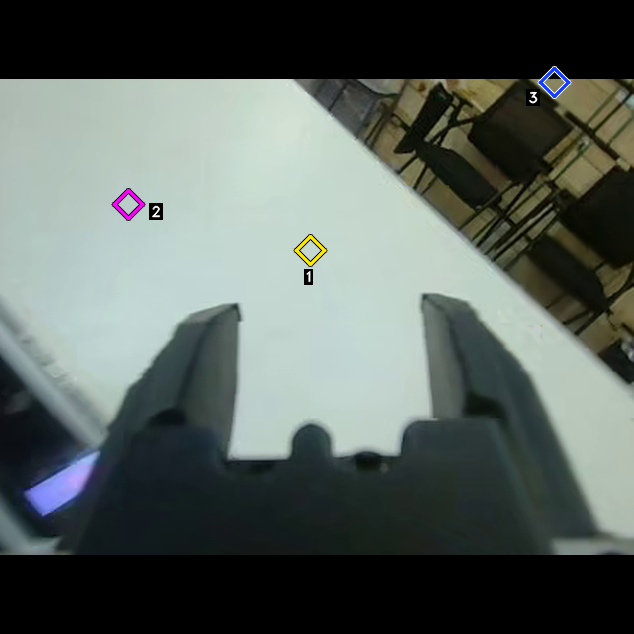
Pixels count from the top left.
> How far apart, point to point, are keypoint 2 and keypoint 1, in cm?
15.1 centimetres.
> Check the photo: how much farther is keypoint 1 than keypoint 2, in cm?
8.6 centimetres.
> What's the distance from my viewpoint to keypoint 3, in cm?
254.5 centimetres.
